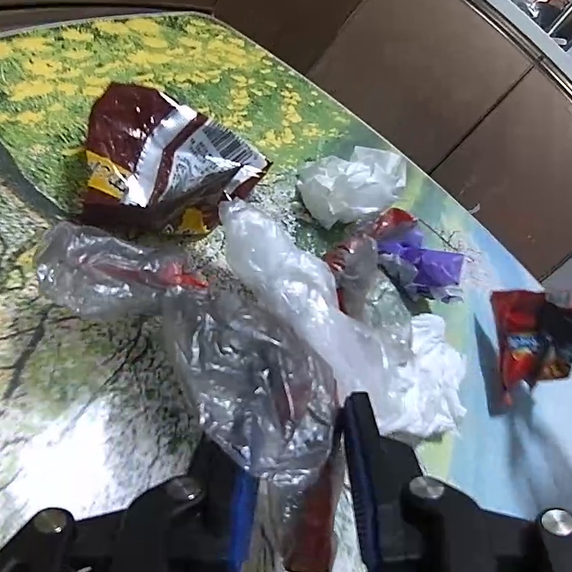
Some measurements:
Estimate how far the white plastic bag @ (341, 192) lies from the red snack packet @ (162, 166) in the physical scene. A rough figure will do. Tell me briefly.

12cm

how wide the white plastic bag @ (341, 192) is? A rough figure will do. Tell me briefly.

Close to 4cm.

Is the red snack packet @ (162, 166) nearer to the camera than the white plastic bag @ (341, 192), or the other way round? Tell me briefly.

It's the red snack packet.

